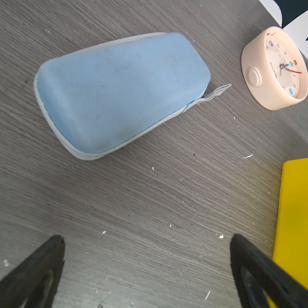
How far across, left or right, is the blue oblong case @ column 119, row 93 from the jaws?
0.016 m to the left
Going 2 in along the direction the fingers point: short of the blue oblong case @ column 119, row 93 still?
yes
